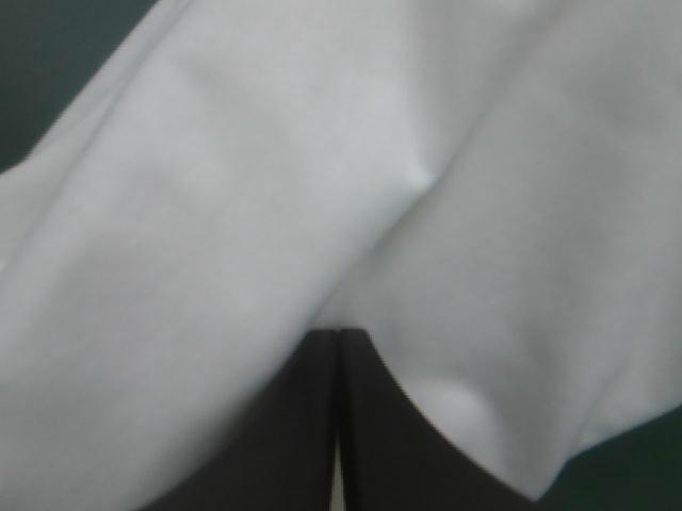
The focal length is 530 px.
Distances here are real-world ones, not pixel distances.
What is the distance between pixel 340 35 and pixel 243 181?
37 mm

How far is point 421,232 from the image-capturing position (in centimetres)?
12.6

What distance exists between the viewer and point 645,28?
14.1 centimetres

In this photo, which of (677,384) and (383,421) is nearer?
(383,421)

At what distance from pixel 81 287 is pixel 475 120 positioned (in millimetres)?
93

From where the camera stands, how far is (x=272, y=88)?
105 mm

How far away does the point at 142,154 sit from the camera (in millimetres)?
97

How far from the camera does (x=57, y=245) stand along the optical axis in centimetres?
9.3

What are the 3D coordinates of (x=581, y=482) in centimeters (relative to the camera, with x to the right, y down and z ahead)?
(6.6, 6.8, 14.3)

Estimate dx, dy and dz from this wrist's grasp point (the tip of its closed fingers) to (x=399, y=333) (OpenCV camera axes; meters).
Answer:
(0.013, -0.007, 0.004)

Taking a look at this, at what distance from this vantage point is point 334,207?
0.347 feet

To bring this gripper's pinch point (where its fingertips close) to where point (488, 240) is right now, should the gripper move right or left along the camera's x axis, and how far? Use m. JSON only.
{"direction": "right", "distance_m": 0.036}

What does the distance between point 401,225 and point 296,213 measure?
0.105 ft

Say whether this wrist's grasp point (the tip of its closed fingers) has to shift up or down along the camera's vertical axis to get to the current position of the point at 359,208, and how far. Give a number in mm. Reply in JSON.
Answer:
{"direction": "up", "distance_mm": 36}

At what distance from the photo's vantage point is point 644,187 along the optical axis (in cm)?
13.8

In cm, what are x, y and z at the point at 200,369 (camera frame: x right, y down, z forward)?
(-2.5, 2.6, 9.8)

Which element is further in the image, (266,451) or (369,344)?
(369,344)

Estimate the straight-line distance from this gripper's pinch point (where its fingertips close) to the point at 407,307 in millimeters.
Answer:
21

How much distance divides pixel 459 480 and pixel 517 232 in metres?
0.079

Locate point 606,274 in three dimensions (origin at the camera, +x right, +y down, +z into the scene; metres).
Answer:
(0.068, 0.011, 0.134)

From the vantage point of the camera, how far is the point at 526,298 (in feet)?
0.428

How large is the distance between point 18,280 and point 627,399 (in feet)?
0.461

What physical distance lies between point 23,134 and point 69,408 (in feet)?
0.186

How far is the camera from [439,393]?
0.411ft
